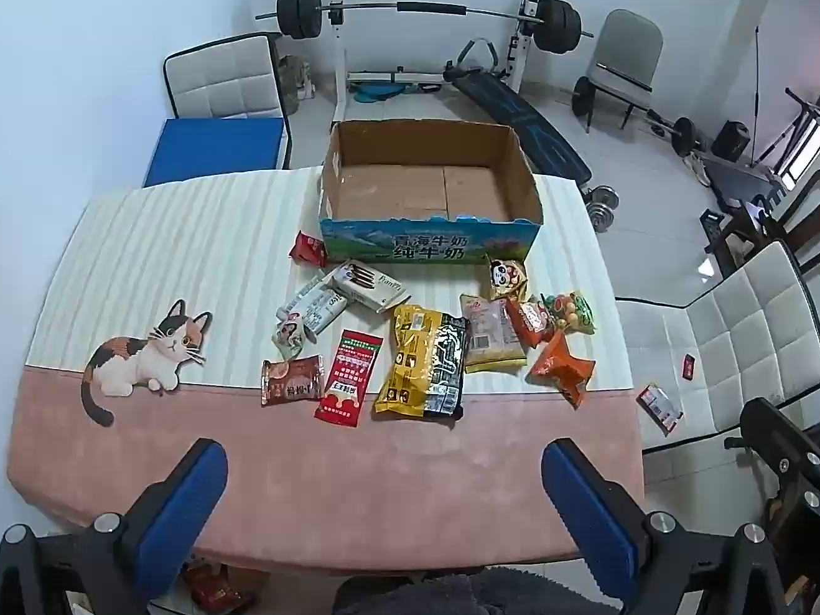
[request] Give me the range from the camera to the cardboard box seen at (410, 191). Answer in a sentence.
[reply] Relative to the camera, the cardboard box seen at (410, 191) sits at a depth of 58.6 centimeters.
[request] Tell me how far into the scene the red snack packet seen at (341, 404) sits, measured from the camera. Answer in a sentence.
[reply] As far as I can tell, the red snack packet seen at (341, 404) is 45.4 centimeters from the camera.
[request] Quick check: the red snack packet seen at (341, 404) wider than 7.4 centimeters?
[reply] no
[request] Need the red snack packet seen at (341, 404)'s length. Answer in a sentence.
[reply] Based on the photo, the length of the red snack packet seen at (341, 404) is estimated at 12.0 centimeters.
